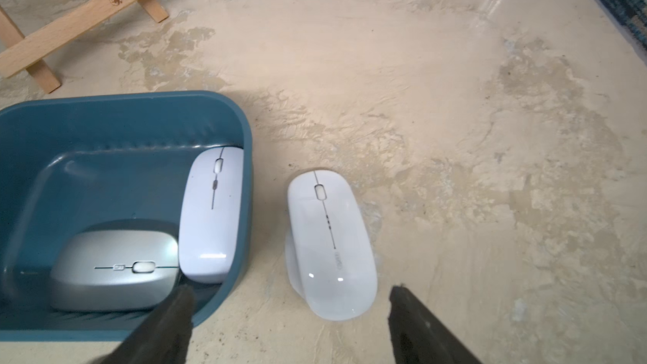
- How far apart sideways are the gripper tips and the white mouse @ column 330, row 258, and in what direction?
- Right: 2.7 cm.
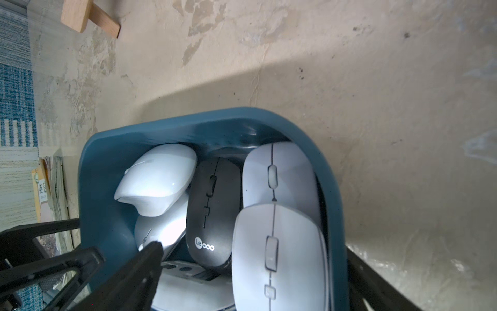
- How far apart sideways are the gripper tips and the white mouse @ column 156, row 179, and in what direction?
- Left: 7.9 cm.
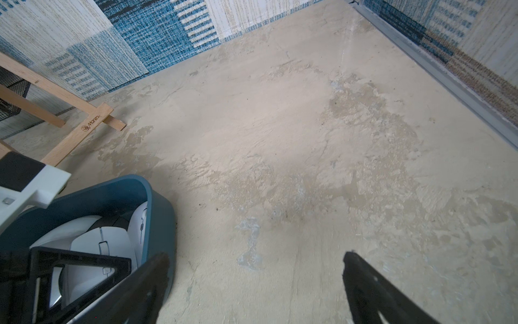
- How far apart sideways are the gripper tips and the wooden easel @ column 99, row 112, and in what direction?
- Left: 30.2 cm.
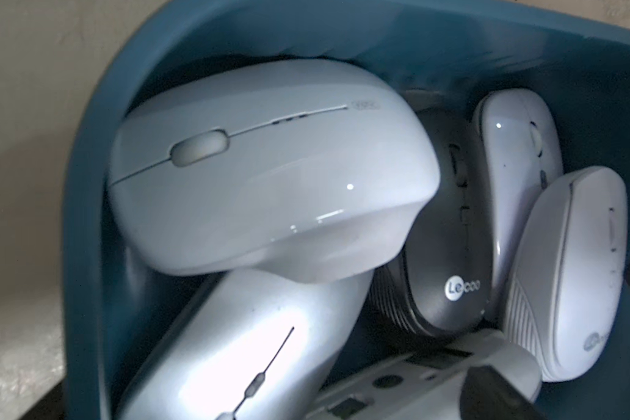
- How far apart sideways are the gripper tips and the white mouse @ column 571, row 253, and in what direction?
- Right: 10.8 cm.
